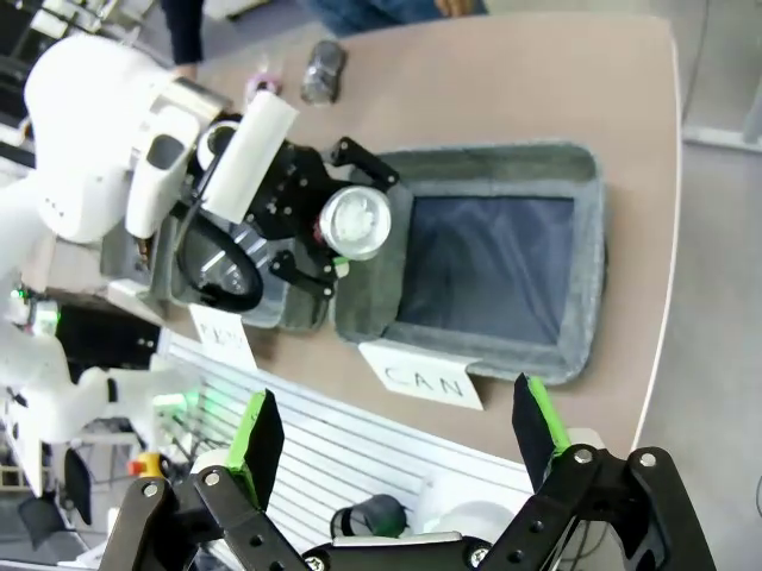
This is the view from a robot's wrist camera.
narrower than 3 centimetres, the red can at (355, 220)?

no

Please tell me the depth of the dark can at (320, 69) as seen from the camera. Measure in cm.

around 64.7 centimetres

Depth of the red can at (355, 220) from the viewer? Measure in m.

around 0.296 metres

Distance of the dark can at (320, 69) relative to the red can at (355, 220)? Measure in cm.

around 48.3 centimetres

